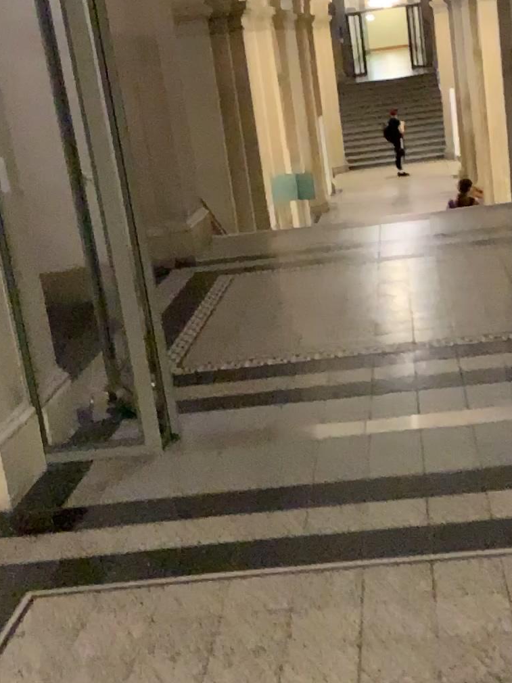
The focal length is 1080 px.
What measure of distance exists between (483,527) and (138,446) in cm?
166

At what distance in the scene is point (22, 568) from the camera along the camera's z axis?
3573 mm

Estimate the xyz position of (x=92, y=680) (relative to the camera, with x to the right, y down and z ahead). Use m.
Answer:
(-0.42, 0.88, 2.86)

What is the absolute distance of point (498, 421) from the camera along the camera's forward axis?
164 inches

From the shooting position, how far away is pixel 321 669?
108 inches

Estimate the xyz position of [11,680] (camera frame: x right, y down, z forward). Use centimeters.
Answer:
(-64, 89, 292)

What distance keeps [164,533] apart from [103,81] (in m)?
1.68

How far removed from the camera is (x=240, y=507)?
12.4 ft

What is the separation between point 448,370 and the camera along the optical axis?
4.82m

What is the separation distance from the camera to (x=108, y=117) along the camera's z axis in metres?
4.08

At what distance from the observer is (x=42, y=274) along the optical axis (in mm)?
4702

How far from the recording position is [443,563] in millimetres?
3178

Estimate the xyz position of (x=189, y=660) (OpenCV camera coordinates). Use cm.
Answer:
(-17, 83, 289)

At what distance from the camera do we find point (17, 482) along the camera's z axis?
167 inches
